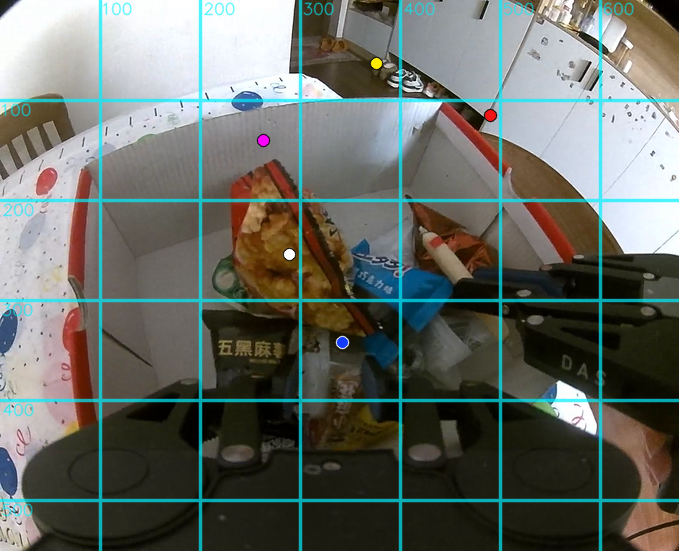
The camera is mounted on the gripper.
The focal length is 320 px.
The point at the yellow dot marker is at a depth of 188.2cm.
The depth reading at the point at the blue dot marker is 18.7cm.
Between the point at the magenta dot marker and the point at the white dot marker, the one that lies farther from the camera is the point at the magenta dot marker.
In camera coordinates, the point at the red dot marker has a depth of 149.5cm.
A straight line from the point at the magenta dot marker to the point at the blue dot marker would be 14.5cm long.
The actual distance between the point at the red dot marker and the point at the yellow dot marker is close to 96.1cm.
